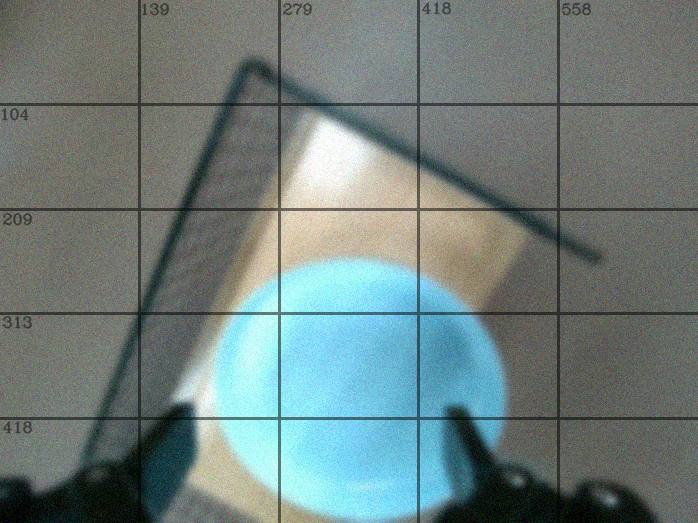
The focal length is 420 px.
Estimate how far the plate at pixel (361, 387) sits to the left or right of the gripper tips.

1.9 centimeters right

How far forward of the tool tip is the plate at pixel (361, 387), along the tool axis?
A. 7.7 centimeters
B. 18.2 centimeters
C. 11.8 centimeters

C. 11.8 centimeters

